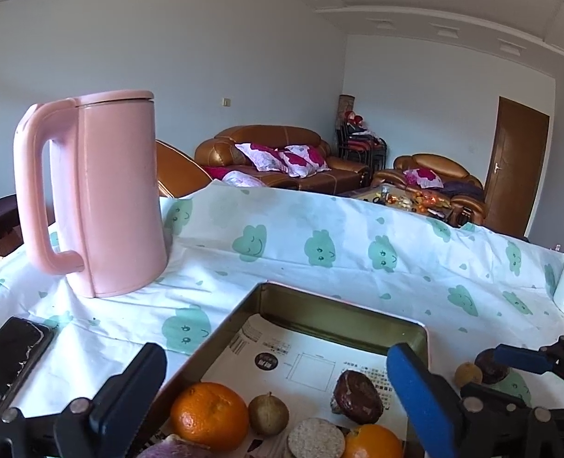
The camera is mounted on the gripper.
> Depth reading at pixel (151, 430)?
Around 11.7 cm
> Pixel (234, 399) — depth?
Around 13.8 cm
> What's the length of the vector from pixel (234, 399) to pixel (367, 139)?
Around 428.0 cm
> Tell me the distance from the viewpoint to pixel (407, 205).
Around 199.6 cm
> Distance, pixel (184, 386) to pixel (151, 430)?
Around 3.7 cm
